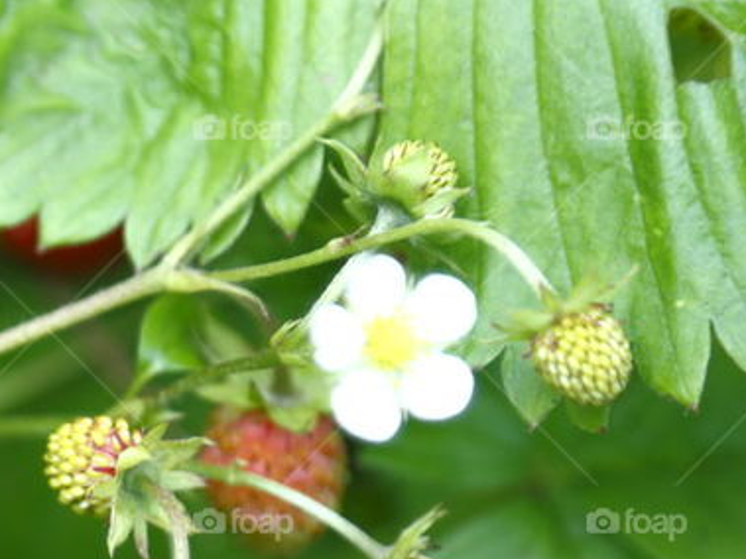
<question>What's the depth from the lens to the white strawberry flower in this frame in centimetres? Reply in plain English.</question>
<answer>The distance between the camera and the white strawberry flower comes out to 16.1 cm.</answer>
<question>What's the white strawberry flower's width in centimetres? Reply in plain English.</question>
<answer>The span of the white strawberry flower from edge to edge is 1.1 cm.</answer>
